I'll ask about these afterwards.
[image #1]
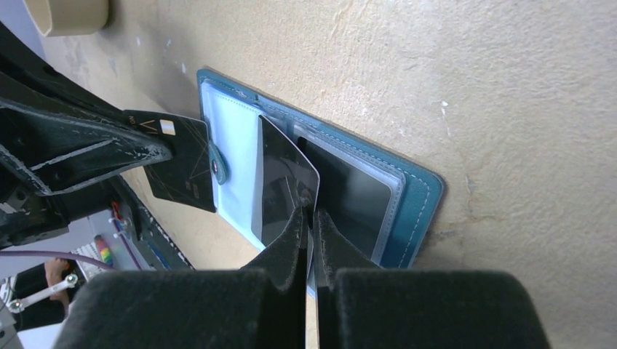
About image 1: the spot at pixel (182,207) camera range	31.0 cm
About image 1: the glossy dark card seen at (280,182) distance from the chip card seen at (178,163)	9.8 cm
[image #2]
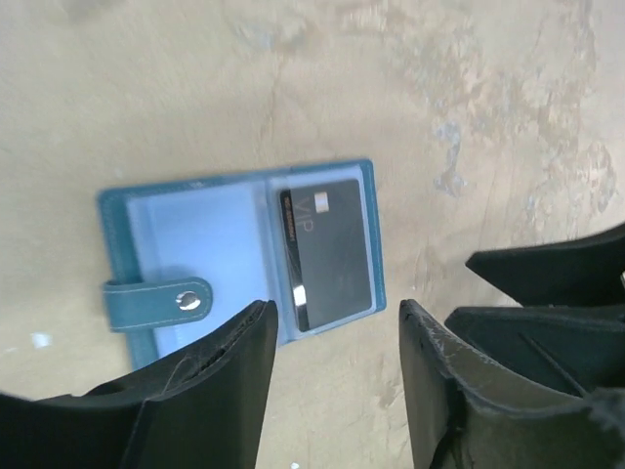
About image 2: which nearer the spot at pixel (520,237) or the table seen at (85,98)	the table seen at (85,98)
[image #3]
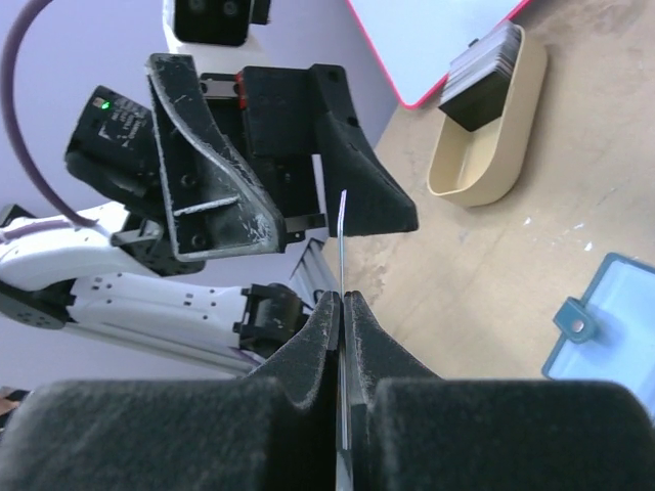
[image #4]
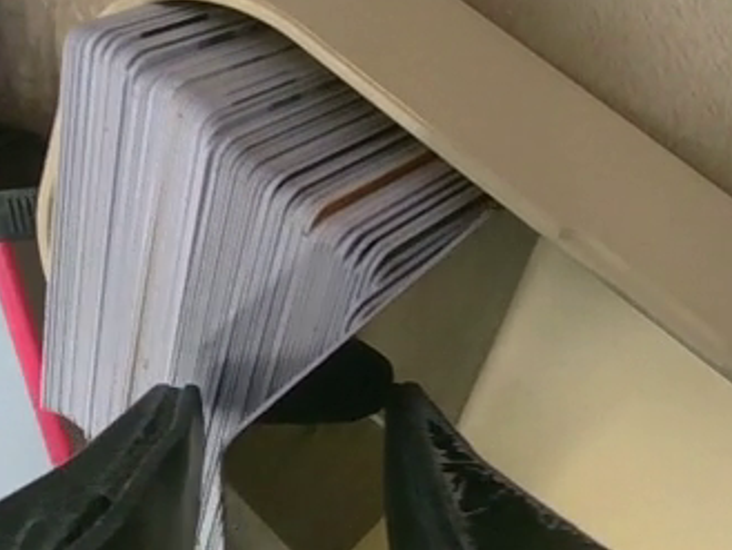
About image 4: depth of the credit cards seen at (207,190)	13.0 cm
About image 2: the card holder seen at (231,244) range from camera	22.5 cm
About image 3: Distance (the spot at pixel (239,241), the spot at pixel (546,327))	26.3 cm
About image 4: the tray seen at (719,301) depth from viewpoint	12.1 cm
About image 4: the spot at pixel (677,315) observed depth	11.6 cm
